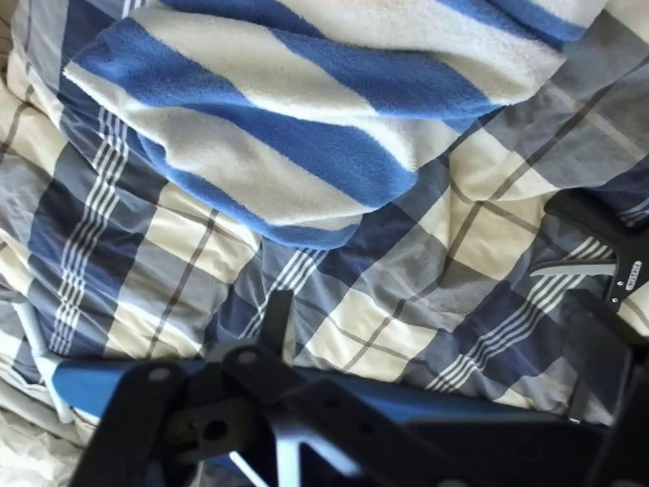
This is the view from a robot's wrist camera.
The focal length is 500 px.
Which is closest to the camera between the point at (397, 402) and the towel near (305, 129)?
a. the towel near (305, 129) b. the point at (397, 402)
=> a
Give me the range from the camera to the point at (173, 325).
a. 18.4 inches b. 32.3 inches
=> b
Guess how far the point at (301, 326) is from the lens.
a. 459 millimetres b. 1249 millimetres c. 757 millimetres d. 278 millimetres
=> c
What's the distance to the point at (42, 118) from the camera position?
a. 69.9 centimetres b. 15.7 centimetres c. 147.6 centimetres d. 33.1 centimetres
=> a
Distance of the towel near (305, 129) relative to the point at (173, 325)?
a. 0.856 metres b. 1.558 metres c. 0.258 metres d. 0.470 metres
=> d
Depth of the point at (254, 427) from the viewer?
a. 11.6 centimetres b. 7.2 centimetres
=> a
